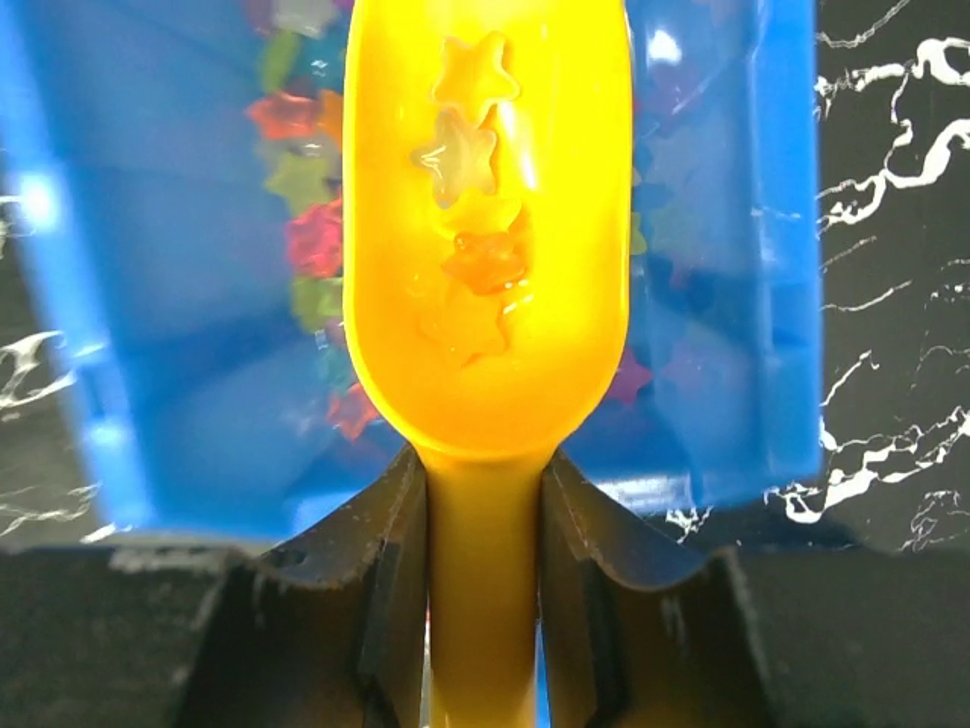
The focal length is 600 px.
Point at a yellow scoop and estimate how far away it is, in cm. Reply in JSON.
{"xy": [487, 122], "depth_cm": 11.3}
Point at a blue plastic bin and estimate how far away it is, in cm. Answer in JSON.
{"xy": [153, 251], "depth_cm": 14.2}
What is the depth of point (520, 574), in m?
0.116
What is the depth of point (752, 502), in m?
0.290
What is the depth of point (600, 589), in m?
0.060
